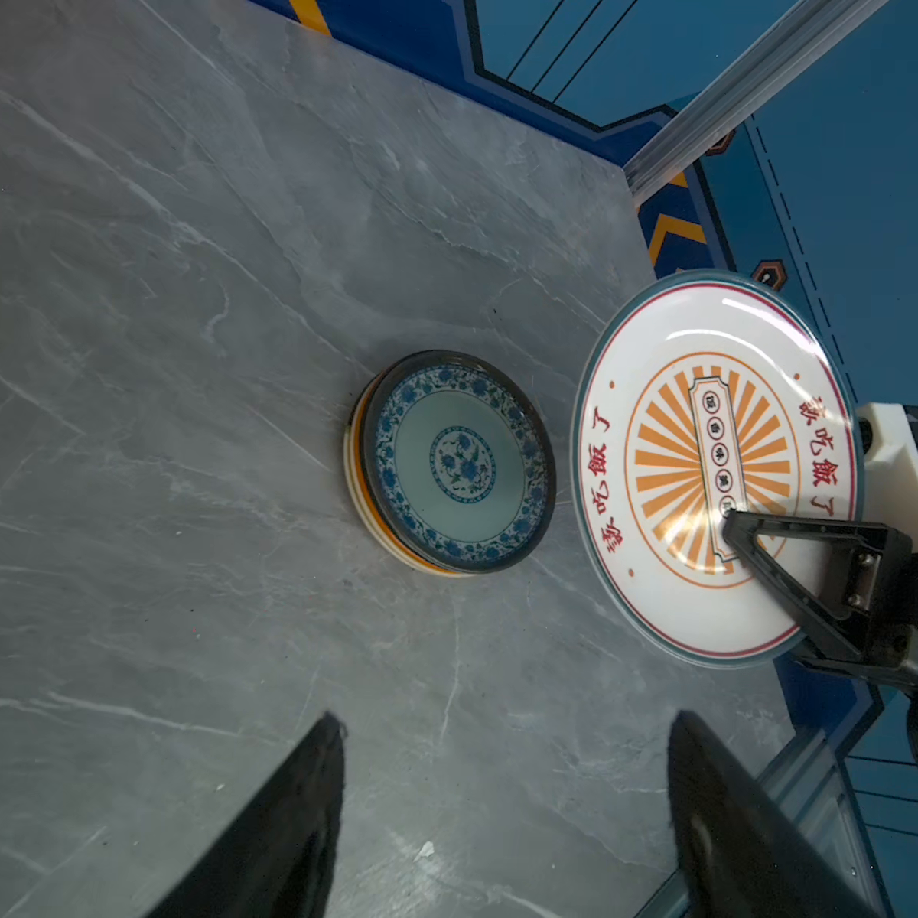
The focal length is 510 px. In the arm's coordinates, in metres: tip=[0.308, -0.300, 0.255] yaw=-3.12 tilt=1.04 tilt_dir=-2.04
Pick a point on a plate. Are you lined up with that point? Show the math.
Plate: pixel (714, 412)
Going straight down, the gripper lands at: (213, 708)
Offset right in the picture: about 0.167 m
Offset up in the picture: about 0.130 m
Picture right, in the arm's axes = (cos(yaw), sin(yaw)) = (cos(-3.12), sin(-3.12)) = (-1.000, -0.022)
Picture up, in the arm's axes = (-sin(yaw), cos(yaw)) = (0.022, -1.000)
Move = offset right * picture right + offset up * picture up = 0.167 * (-1.000, -0.022) + 0.130 * (0.022, -1.000) = (-0.164, -0.134) m
New position = tip + move = (0.308, -0.300) + (-0.164, -0.134) = (0.144, -0.434) m
Length of the move = sqrt((-0.164)^2 + (-0.134)^2) = 0.212 m
Lined up (within 0.02 m)? 0.212 >= 0.02, so no
